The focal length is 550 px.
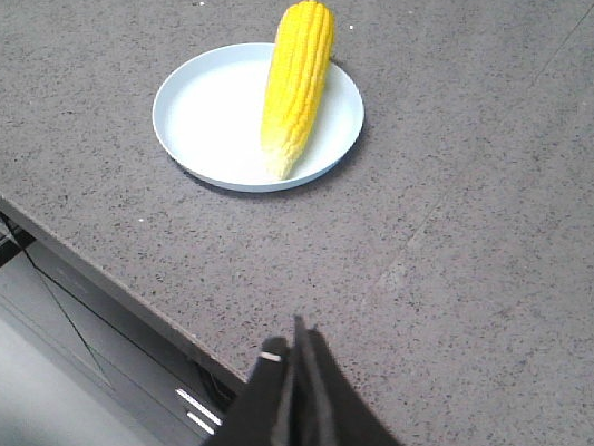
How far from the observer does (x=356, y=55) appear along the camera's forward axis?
1.855 ft

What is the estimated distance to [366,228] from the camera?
0.430 metres

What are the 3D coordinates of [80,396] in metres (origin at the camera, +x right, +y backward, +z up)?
(-0.430, -1.088, -0.344)

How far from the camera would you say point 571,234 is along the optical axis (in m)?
0.432

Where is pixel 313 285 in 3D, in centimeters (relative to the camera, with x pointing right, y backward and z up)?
(1.2, -39.7, -4.6)

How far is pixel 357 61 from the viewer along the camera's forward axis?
559mm

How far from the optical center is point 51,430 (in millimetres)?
1050

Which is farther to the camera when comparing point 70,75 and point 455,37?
point 455,37

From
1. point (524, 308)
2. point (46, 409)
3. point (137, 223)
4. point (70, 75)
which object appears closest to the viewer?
point (524, 308)

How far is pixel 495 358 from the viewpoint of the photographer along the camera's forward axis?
36.8 centimetres

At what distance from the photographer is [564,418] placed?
1.132 feet

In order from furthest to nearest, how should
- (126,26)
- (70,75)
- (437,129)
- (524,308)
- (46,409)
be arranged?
(46,409) > (126,26) > (70,75) > (437,129) > (524,308)

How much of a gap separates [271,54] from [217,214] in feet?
0.631

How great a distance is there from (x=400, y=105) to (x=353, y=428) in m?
0.472

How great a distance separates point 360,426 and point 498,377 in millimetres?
314

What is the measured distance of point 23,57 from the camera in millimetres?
546

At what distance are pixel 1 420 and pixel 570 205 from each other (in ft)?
3.529

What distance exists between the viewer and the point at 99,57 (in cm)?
55.1

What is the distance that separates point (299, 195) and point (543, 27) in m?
0.360

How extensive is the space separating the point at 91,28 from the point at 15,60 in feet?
0.279

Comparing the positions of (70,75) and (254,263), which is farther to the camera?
(70,75)

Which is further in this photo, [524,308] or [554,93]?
[554,93]

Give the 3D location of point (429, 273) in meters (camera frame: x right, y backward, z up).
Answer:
(0.098, -0.406, -0.037)
